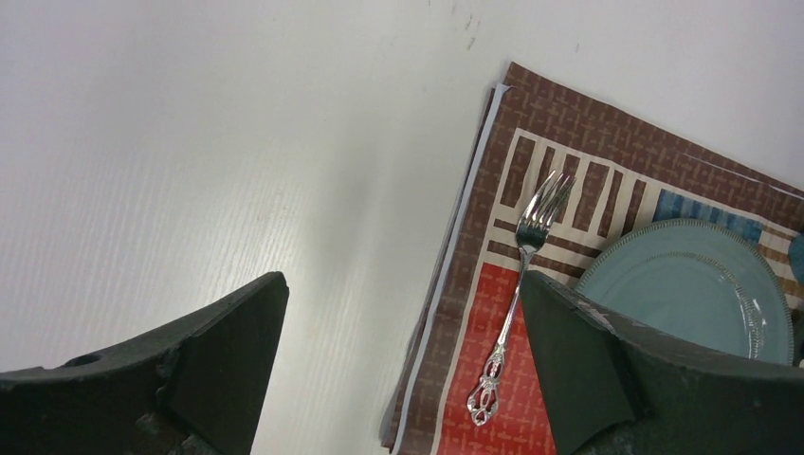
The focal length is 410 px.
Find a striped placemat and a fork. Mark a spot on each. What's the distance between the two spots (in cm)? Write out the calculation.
Striped placemat: pixel (651, 177), depth ≈ 34.1 cm
Fork: pixel (551, 196), depth ≈ 32.5 cm
Offset across the image ≈ 9.2 cm
Depth offset = 34.1 − 32.5 = 1.6 cm
Total distance = √(offset across the image² + depth offset²) = √(9.2² + 1.6²) = 9.3 cm
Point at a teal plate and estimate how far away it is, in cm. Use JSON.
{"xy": [682, 275], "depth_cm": 33.9}
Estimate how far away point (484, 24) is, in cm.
31.4
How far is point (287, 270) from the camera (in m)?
0.294
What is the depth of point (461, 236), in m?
0.314
